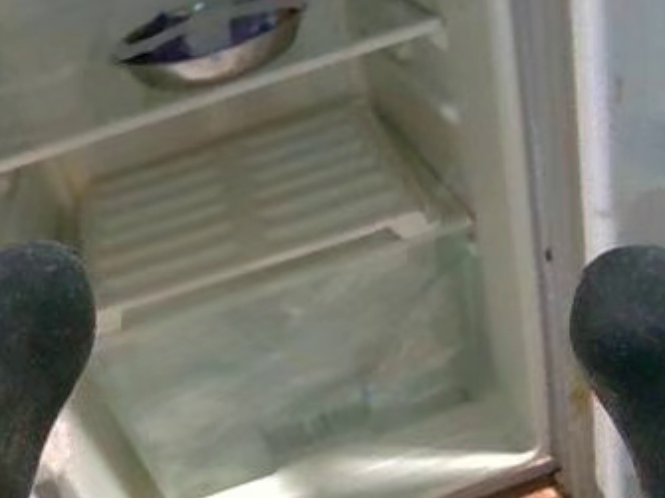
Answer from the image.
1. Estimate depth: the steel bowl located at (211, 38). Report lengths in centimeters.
60.3 cm.
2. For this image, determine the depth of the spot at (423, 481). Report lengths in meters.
0.772 m.
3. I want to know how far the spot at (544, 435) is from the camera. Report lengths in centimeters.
75.0 cm.
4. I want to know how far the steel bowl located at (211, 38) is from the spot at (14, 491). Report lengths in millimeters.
556 mm.
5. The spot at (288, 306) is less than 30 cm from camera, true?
No.
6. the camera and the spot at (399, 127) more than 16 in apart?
Yes.
